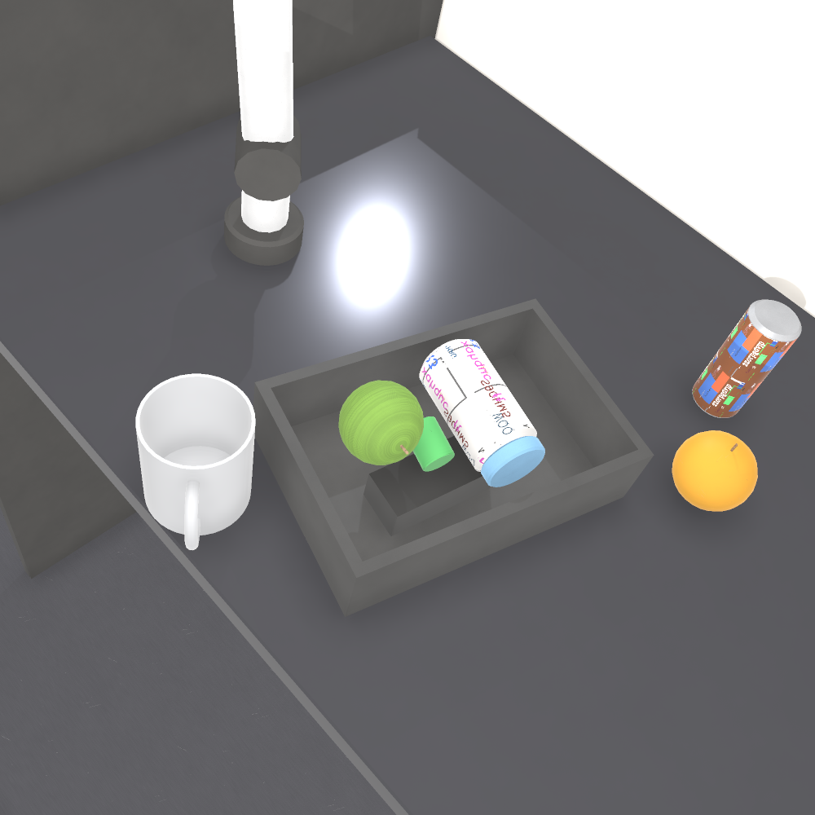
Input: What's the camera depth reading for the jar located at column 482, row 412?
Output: 76.1 cm.
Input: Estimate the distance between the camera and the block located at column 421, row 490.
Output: 77.4 cm.
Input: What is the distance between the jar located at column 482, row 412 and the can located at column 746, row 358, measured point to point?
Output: 28.9 cm.
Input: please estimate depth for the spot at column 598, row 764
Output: 69.9 cm.
